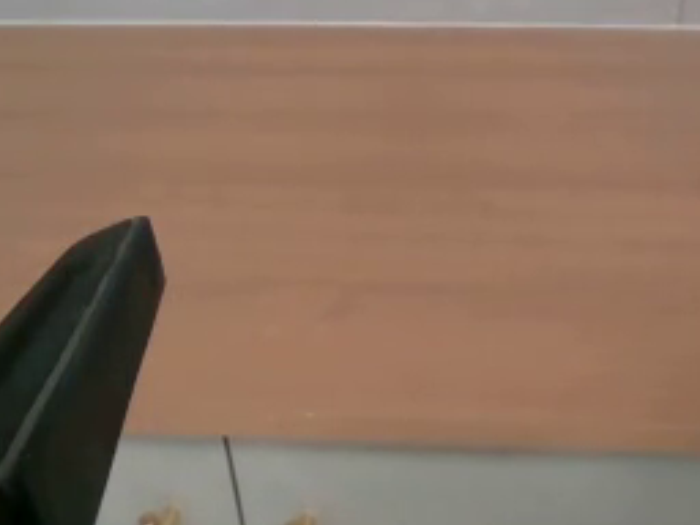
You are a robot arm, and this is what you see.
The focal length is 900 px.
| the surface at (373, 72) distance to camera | 824 mm |
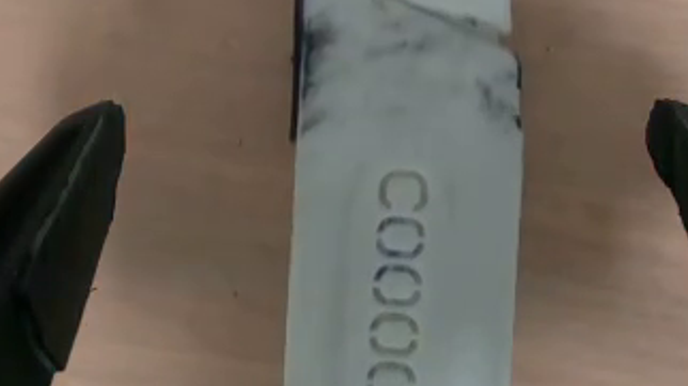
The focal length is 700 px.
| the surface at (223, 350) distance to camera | 139 mm |
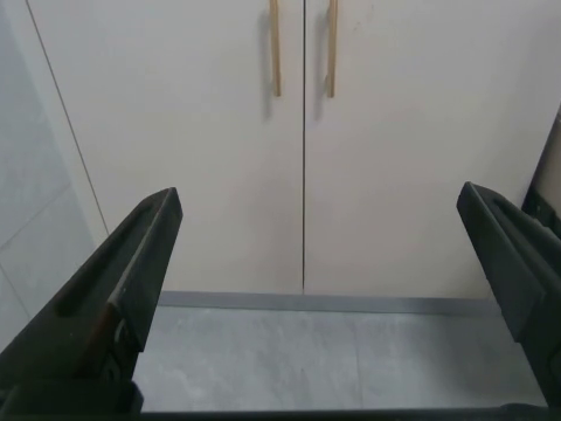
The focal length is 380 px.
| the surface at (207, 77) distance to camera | 600 mm |
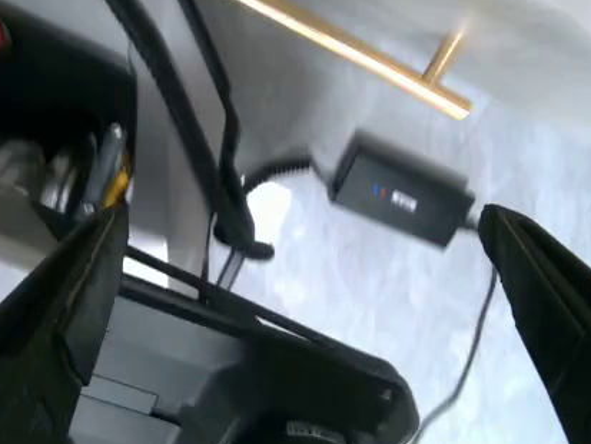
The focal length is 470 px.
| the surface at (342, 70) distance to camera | 699 mm |
